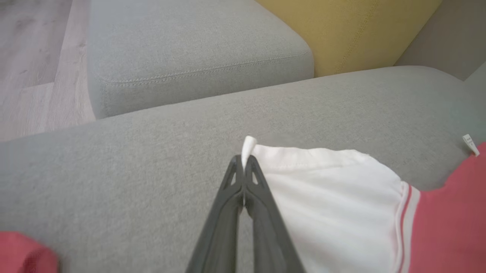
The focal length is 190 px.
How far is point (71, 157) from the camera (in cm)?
19.0
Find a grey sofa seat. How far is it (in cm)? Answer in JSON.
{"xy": [179, 50], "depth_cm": 37.7}
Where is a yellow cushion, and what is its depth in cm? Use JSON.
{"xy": [358, 32], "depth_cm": 45.3}
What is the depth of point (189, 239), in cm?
14.9
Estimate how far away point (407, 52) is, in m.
0.60
